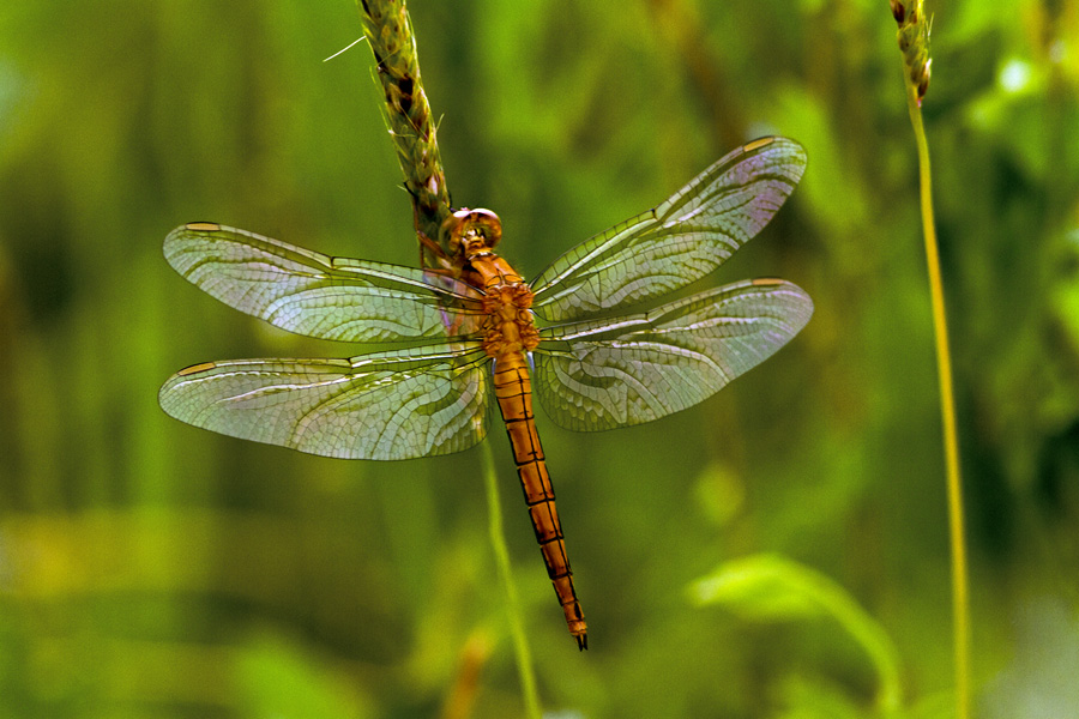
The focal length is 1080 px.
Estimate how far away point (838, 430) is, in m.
0.145
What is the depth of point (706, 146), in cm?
14.6
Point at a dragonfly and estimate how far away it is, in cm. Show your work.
Pixel: (499, 333)
Edge pixels: (163, 386), (801, 290)
Span in the image = √((801 - 163)² + (386 - 290)²) = 645 px
True span ≈ 6.1 cm
Depth = focal length · true span / span in the image = 1080 · 6.1 / 645 = 10.2 cm
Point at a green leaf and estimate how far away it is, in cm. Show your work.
Pixel: (801, 603)
Edge pixels: (717, 567), (897, 658)
Span in the image = √((897 - 717)² + (658 - 567)²) = 202 px
True span ≈ 2.1 cm
Depth = focal length · true span / span in the image = 1080 · 2.1 / 202 = 11.2 cm
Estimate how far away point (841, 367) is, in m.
0.146
